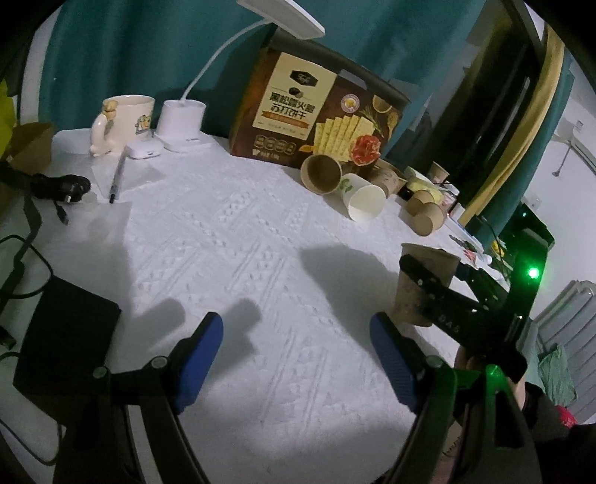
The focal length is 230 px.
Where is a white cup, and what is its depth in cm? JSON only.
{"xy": [363, 198], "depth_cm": 36.9}
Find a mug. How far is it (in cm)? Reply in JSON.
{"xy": [123, 121], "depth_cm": 23.3}
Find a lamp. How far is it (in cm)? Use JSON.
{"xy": [178, 131], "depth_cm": 32.9}
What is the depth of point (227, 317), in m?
0.177
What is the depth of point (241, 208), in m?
0.285
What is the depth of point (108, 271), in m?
0.150
